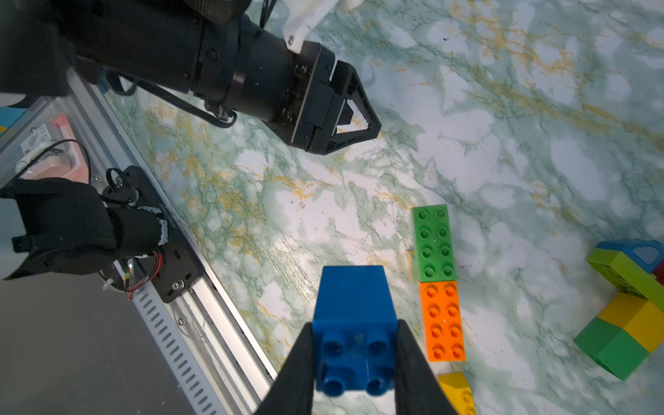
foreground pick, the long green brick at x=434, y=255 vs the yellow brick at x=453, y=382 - The long green brick.
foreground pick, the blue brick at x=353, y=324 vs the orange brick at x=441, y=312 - The blue brick.
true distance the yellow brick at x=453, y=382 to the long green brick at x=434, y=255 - 7 in.
